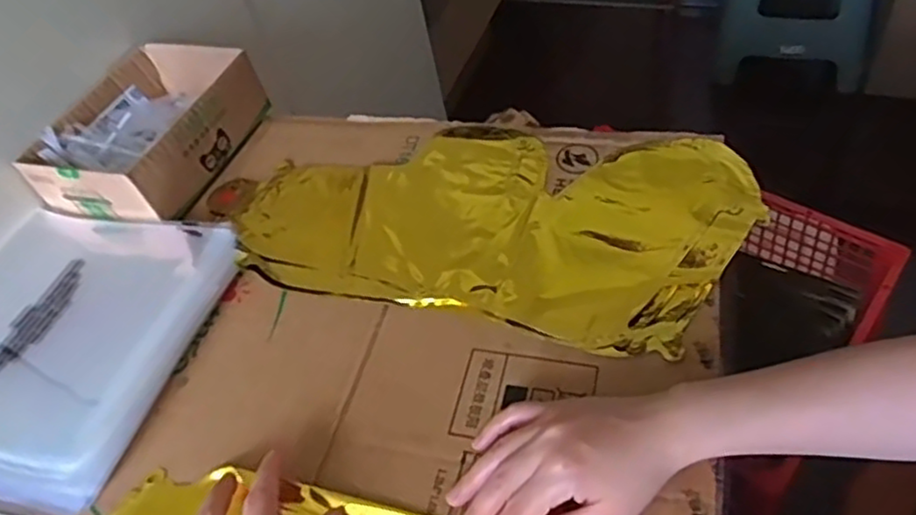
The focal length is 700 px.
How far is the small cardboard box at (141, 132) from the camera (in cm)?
64.5
